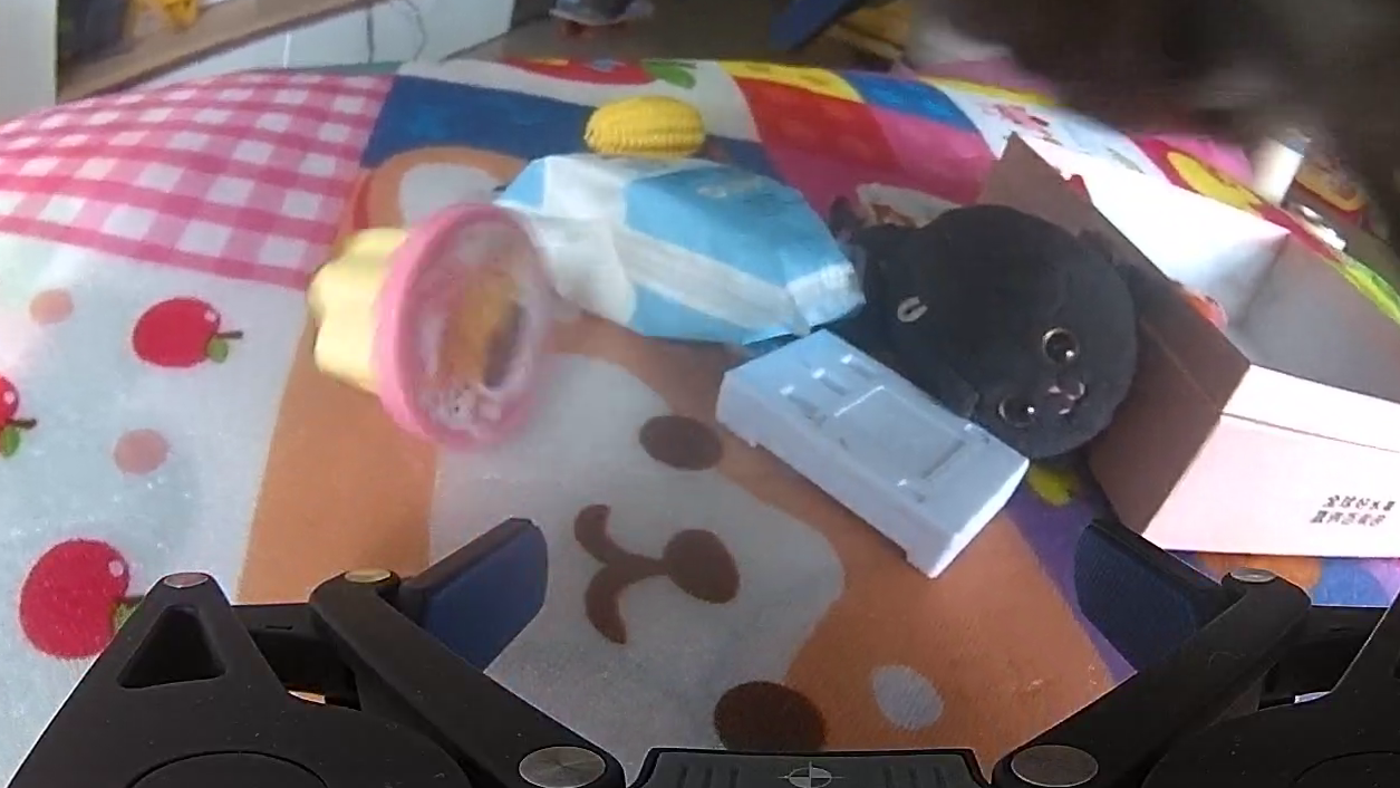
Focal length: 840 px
In terms of distance from the viewer, the black plush toy at (x=1006, y=335) is, compared with the yellow ridged toy at (x=646, y=125), closer.
Left/right direction to push the blue-and-white pouch to the open pink-and-brown carton at (x=1285, y=391): right.
Toward the black plush toy at (x=1006, y=335), the yellow ridged toy at (x=646, y=125) must move in the image in this vertical direction: down.
